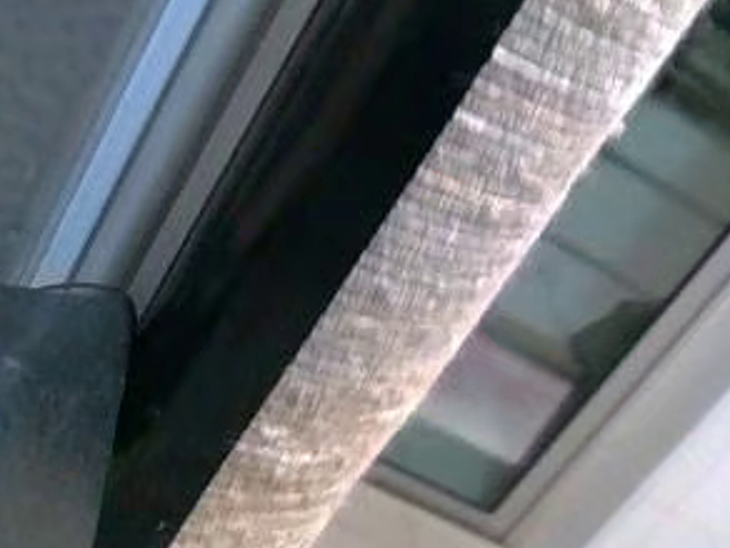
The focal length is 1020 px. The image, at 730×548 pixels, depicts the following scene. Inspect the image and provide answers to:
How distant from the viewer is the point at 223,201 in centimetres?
9.0

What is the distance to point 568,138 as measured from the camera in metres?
0.09

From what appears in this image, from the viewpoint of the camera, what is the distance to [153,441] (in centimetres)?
9.7

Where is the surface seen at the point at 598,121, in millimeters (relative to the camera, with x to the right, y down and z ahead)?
(21, -13, 90)

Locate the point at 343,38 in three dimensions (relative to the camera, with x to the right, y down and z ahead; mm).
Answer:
(-2, -19, 84)

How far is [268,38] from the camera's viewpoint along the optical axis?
8.5 cm

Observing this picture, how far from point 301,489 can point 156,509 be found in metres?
0.01

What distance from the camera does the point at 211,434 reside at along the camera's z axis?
0.323 ft

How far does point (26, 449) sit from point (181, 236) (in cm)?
2.6

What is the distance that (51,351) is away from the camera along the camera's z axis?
82mm

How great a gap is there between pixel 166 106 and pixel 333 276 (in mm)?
21

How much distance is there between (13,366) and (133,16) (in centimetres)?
3.0

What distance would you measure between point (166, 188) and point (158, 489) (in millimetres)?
30

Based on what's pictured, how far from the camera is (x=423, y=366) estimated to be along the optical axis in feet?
0.34

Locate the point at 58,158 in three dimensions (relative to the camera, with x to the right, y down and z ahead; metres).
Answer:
(-0.027, -0.010, 0.090)

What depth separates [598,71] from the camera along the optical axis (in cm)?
8.6

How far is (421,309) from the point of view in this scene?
3.81 inches

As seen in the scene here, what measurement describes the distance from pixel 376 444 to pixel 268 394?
14mm
